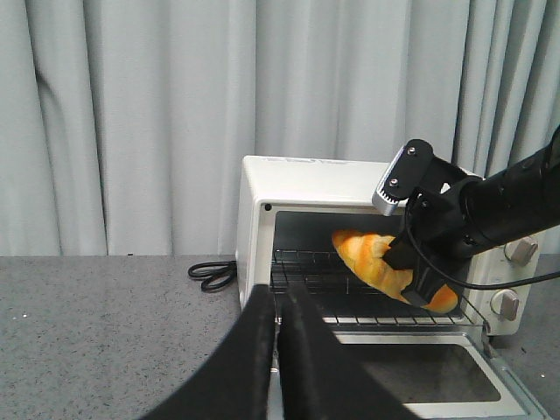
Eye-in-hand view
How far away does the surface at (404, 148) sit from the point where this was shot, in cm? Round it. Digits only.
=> 37
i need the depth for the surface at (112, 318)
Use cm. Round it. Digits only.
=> 57
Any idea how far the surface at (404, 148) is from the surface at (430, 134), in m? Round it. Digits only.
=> 0.49
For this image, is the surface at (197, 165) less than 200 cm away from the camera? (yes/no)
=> Yes.
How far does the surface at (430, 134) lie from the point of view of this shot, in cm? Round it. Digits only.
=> 82
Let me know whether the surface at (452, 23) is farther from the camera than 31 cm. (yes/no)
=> Yes.
